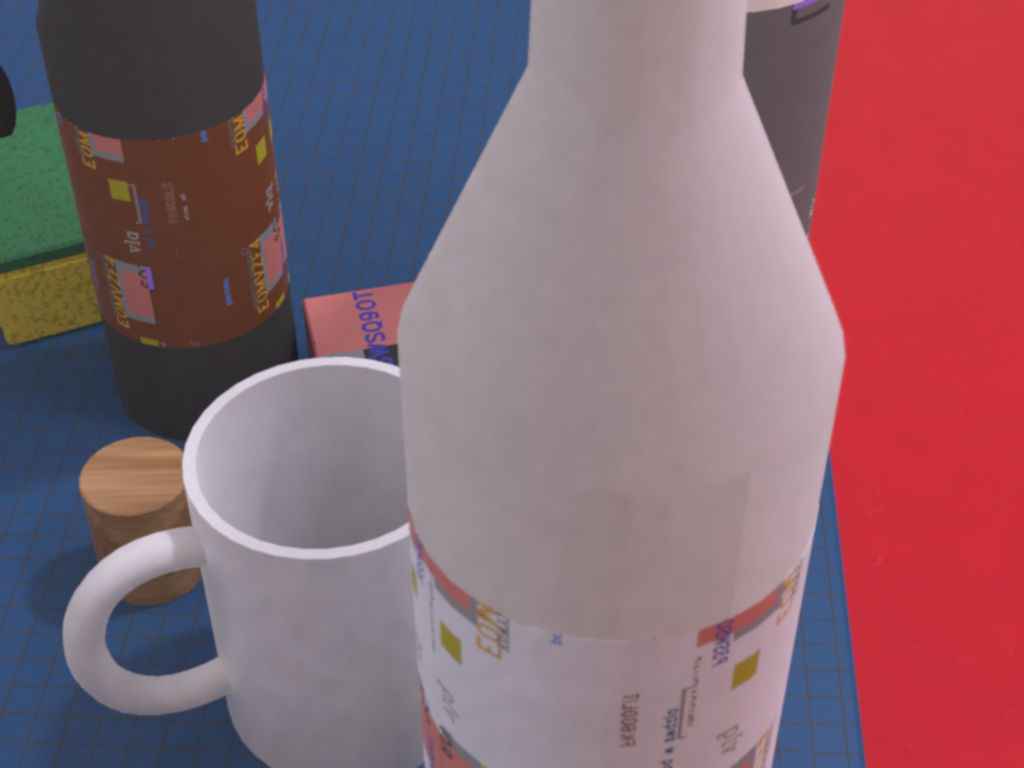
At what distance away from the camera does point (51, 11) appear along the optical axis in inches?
17.17

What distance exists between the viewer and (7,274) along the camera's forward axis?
1.773 ft

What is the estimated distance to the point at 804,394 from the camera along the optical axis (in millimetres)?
261

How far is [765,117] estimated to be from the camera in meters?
0.454

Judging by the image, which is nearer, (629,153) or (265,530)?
(629,153)

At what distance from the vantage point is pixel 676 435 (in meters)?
0.250

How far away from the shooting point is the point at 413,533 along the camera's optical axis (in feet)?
0.982

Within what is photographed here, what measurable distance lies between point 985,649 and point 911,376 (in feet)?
1.276

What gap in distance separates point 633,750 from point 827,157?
1961mm

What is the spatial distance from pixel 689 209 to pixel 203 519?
0.592 ft

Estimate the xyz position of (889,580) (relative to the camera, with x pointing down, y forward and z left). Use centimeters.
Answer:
(19.6, 164.5, -37.7)

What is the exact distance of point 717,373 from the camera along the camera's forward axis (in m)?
0.249

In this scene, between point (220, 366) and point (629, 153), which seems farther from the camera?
point (220, 366)

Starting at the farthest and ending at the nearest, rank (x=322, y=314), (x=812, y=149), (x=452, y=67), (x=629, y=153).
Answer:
(x=452, y=67), (x=322, y=314), (x=812, y=149), (x=629, y=153)

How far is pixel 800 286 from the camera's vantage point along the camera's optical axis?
0.259 m

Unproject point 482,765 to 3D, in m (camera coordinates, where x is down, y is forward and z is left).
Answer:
(0.073, 0.317, 0.006)

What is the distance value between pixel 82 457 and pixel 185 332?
0.197ft

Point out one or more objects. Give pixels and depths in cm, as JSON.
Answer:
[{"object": "cylinder", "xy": [138, 506], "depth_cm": 45.2}]
